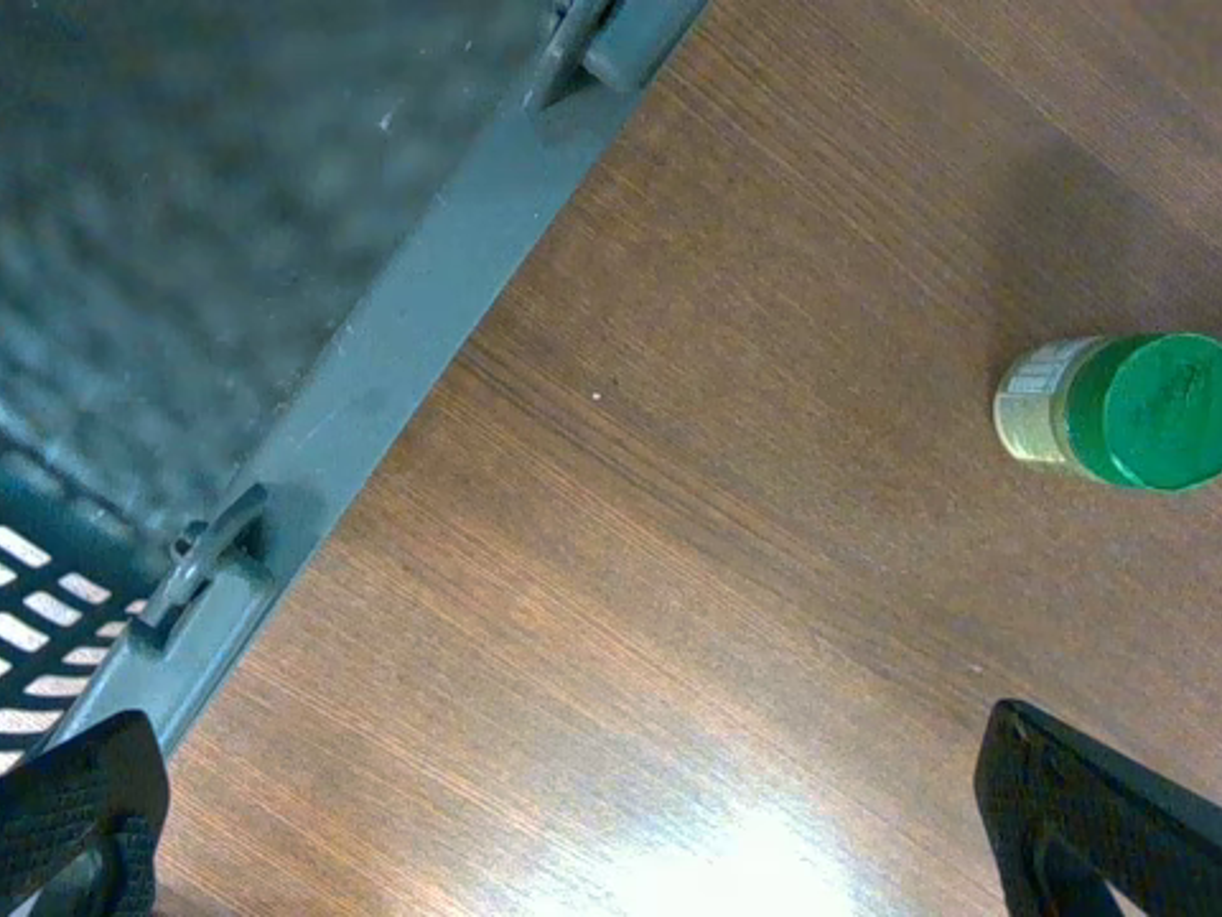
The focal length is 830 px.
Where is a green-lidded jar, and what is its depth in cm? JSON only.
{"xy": [1121, 408], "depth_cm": 33.7}
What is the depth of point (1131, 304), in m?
0.421
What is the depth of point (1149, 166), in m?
0.415
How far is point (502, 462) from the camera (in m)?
0.406
